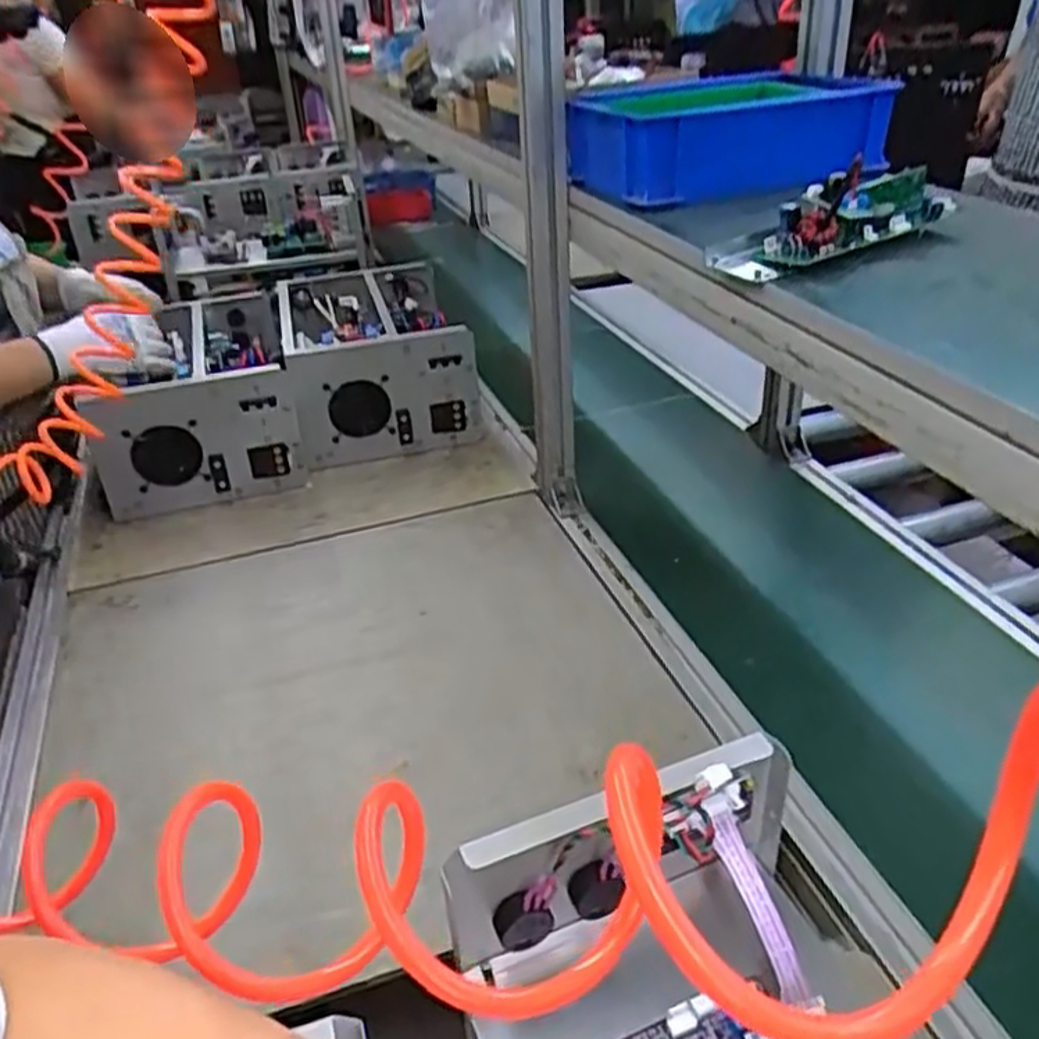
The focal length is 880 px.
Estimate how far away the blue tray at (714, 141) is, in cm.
92.6
